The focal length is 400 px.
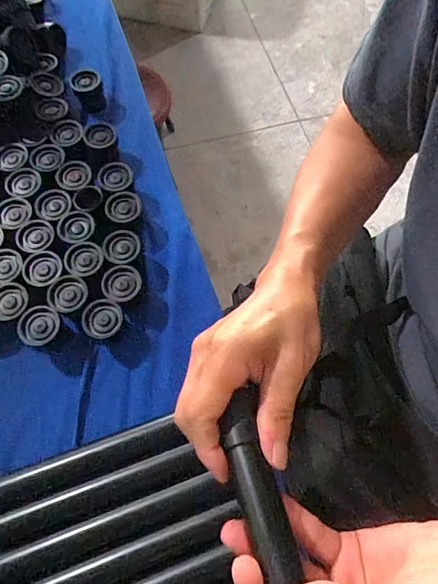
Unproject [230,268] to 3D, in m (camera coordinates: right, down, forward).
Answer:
(0.032, -0.065, 1.122)

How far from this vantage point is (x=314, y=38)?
57.24 inches

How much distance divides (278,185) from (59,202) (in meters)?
0.947

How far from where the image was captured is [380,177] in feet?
1.220

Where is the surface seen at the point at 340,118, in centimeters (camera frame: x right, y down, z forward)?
(11.1, -15.8, 36.3)

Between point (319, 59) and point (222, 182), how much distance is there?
2.134 ft

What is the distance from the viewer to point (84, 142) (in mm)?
405

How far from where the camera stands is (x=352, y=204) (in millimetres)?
352

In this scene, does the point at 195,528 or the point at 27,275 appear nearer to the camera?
the point at 195,528

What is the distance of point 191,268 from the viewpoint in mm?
397

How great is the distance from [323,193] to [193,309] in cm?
15.9

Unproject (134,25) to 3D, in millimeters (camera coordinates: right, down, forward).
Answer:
(-254, -807, 1202)

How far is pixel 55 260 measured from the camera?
364 millimetres

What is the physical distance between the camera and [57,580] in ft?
0.937

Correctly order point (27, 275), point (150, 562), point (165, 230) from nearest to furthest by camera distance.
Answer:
point (150, 562)
point (27, 275)
point (165, 230)

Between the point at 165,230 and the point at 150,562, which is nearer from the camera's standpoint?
the point at 150,562

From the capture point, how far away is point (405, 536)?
0.233 metres

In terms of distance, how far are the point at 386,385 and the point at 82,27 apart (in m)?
0.540

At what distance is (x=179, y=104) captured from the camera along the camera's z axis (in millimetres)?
1161

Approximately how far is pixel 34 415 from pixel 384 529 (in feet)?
0.952

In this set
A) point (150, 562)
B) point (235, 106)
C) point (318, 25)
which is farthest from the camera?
point (318, 25)

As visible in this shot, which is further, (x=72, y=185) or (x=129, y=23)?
(x=129, y=23)

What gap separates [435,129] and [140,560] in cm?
36.8
